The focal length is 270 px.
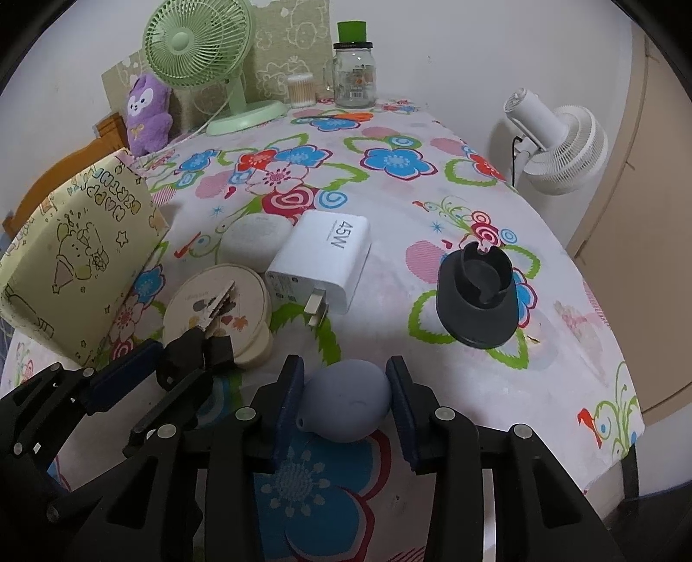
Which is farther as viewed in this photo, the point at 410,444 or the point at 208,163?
the point at 208,163

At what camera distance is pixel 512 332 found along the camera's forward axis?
5.13 inches

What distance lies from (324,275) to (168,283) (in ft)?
0.425

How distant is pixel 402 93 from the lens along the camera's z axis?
49.7 centimetres

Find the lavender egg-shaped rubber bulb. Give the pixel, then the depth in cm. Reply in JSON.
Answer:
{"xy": [348, 402], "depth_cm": 9.6}

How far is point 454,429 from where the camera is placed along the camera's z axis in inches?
2.70

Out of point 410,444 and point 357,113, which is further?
point 357,113

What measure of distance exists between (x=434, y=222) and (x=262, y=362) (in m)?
0.157

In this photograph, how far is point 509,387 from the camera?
114mm

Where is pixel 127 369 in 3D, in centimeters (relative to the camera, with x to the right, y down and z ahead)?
(-10.9, 3.7, 9.7)

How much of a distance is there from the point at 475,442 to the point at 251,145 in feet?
1.338

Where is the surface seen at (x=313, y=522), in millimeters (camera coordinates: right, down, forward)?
(-13, 98, 83)

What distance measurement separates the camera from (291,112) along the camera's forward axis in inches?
16.87

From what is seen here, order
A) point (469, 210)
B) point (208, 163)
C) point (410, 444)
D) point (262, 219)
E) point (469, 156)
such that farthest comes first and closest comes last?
point (208, 163) → point (469, 156) → point (469, 210) → point (262, 219) → point (410, 444)

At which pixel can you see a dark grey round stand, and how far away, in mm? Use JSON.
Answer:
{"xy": [478, 298], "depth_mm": 136}

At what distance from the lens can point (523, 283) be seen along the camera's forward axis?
15.4 cm

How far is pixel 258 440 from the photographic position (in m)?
0.069

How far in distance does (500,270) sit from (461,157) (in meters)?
0.199

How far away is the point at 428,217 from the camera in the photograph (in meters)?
0.196
